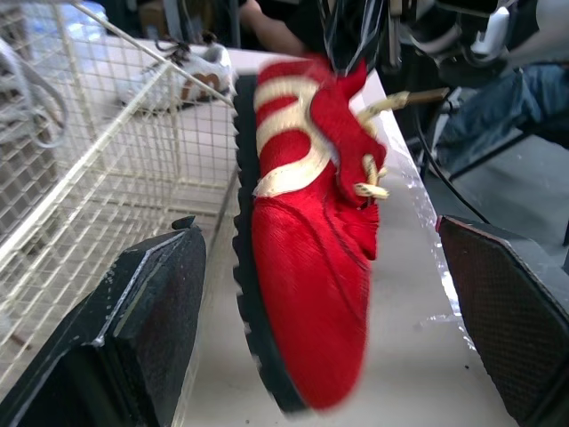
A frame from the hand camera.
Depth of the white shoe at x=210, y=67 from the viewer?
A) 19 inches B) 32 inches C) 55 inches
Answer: A)
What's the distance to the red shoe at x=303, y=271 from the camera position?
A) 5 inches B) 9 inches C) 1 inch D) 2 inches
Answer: A)
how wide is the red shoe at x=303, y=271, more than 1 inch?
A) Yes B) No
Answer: A)
